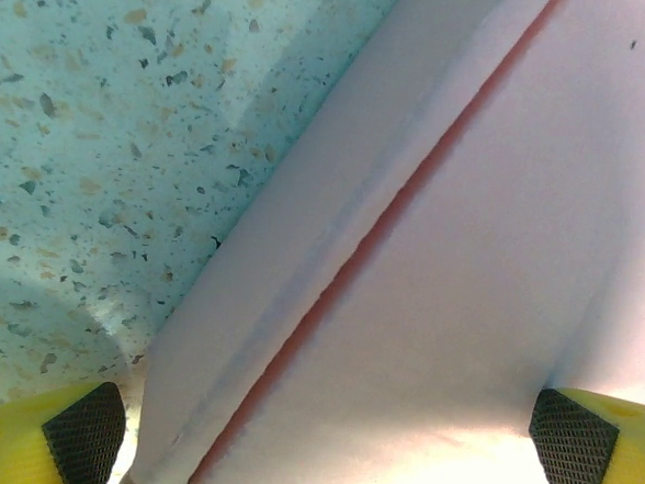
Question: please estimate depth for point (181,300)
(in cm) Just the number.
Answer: 9.4

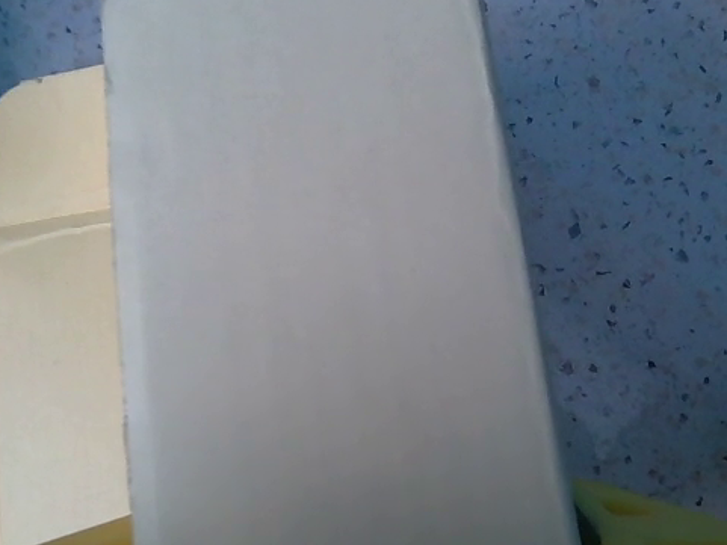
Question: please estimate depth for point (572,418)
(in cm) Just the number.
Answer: 14.8

